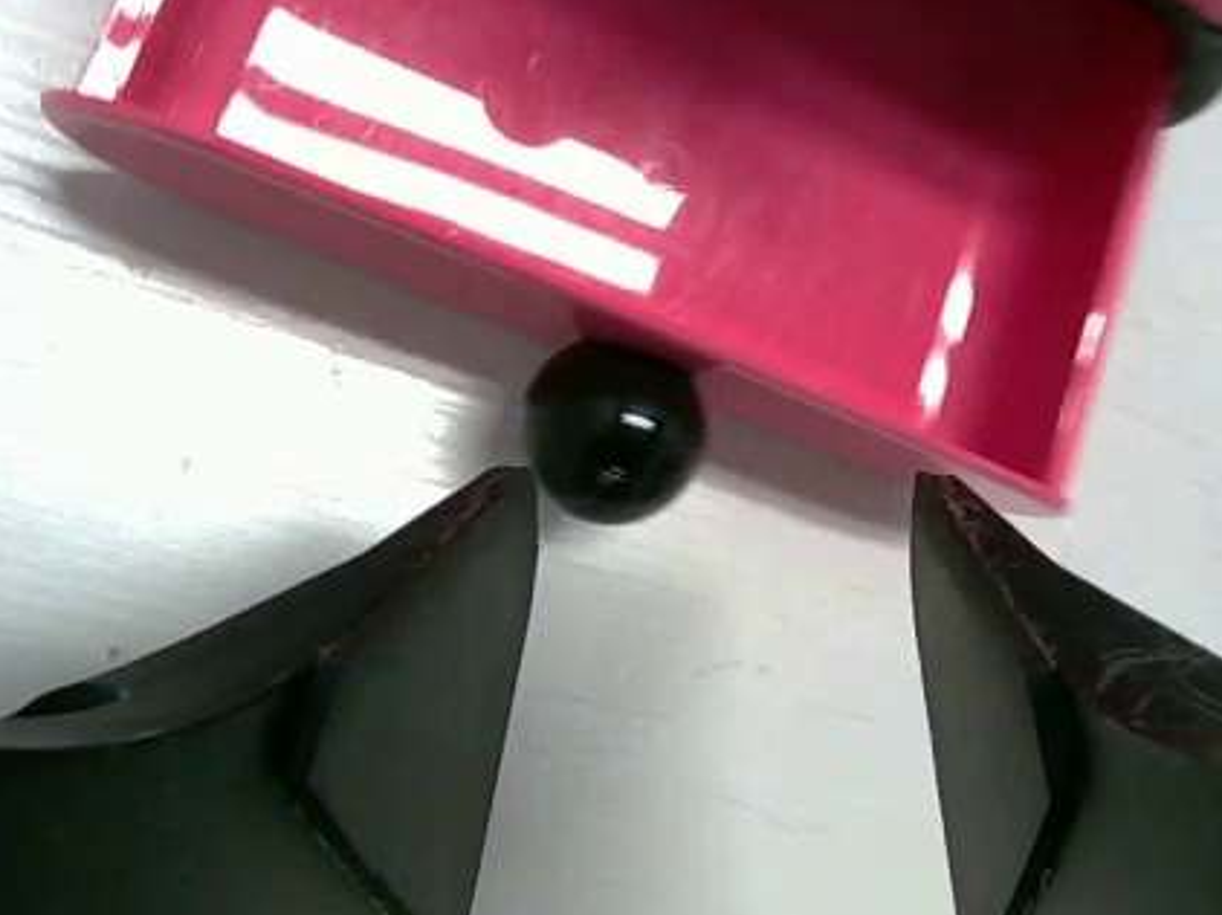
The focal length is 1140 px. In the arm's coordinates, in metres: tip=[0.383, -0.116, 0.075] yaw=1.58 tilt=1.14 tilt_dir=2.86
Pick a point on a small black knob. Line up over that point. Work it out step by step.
Small black knob: pixel (612, 415)
Going straight down, the gripper lands at: (606, 507)
Offset right in the picture ≈ -0.002 m
Offset up in the picture ≈ 0.014 m
Picture right, in the arm's axes = (cos(yaw), sin(yaw)) = (cos(1.58), sin(1.58)) = (-0.009, 1.000)
Picture up, in the arm's axes = (-sin(yaw), cos(yaw)) = (-1.000, -0.009)
Move = offset right × picture right + offset up × picture up = -0.002 × (-0.009, 1.000) + 0.014 × (-1.000, -0.009) = (-0.014, -0.002) m
Goal = tip + move = (0.383, -0.116) + (-0.014, -0.002) = (0.369, -0.118) m
Length of the move = √((-0.014)² + (-0.002)²) = 0.014 m
Lined up to begin with (within 0.02 m)? 0.014 < 0.02, so yes
